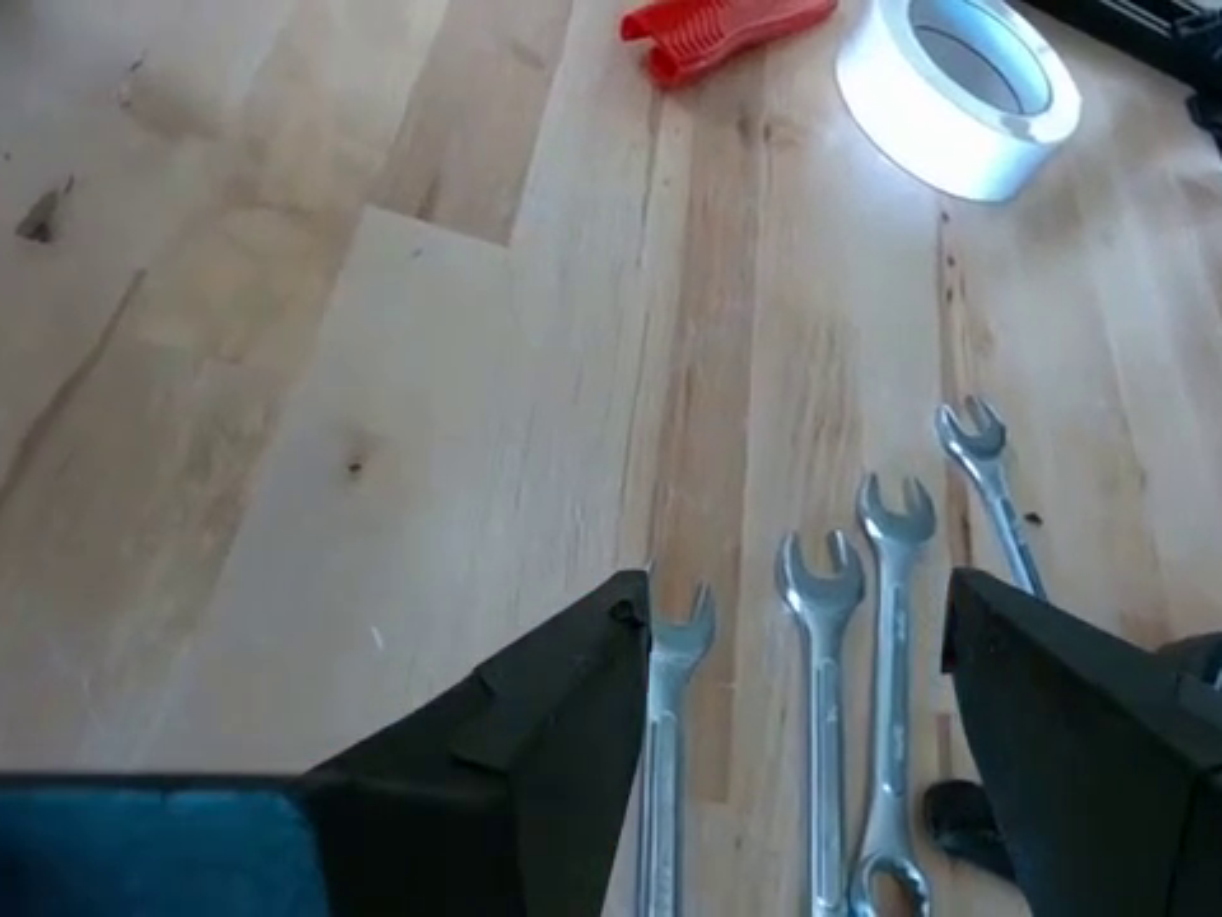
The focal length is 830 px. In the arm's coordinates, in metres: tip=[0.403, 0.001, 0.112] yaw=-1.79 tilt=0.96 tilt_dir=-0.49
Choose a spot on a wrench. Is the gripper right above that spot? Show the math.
Wrench: pixel (823, 597)
Going straight down, the gripper lands at: (604, 782)
Gap right in the picture ≈ 0.062 m
Gap up in the picture ≈ 0.058 m
Picture right, in the arm's axes = (cos(yaw), sin(yaw)) = (cos(-1.79), sin(-1.79)) = (-0.217, -0.976)
Picture up, in the arm's axes = (-sin(yaw), cos(yaw)) = (0.976, -0.217)
Move = gap right × picture right + gap up × picture up = 0.062 × (-0.217, -0.976) + 0.058 × (0.976, -0.217) = (0.043, -0.073) m
New position = tip + move = (0.403, 0.001) + (0.043, -0.073) = (0.446, -0.072) m
Distance to move = √(0.043² + (-0.073)²) = 0.085 m
Lined up (within 0.02 m)? 0.085 ≥ 0.02, so no
